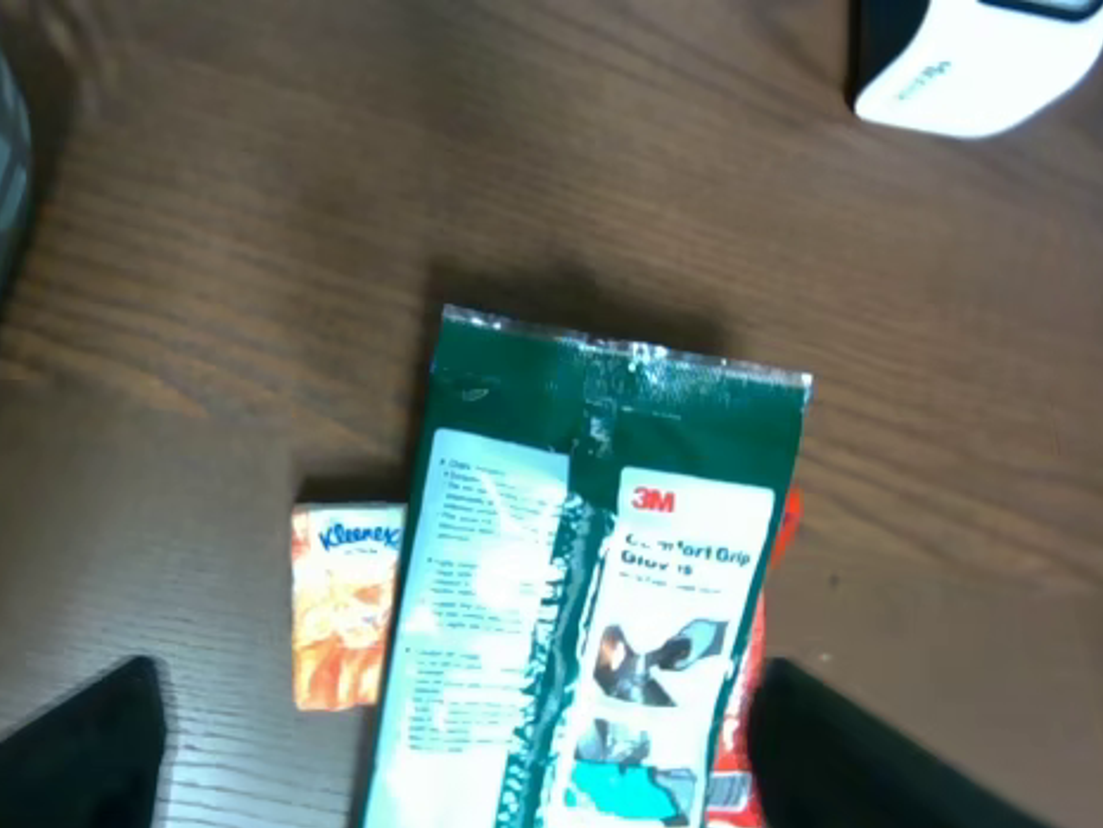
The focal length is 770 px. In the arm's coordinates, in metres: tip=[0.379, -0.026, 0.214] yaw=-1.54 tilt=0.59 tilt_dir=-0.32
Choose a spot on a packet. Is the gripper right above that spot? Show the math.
Packet: pixel (610, 449)
Spot straight below the gripper: (328, 566)
Gap right in the picture ~ 0.099 m
Gap up in the picture ~ 0.043 m
Picture right, in the arm's axes = (cos(yaw), sin(yaw)) = (cos(-1.54), sin(-1.54)) = (0.031, -1.000)
Picture up, in the arm's axes = (-sin(yaw), cos(yaw)) = (1.000, 0.031)
Move = gap right * picture right + gap up * picture up = 0.099 * (0.031, -1.000) + 0.043 * (1.000, 0.031) = (0.046, -0.098) m
New position = tip + move = (0.379, -0.026) + (0.046, -0.098) = (0.425, -0.124) m
Length of the move = sqrt(0.046**2 + (-0.098)**2) = 0.108 m
Lined up (within 0.02 m)? 0.108 >= 0.02, so no
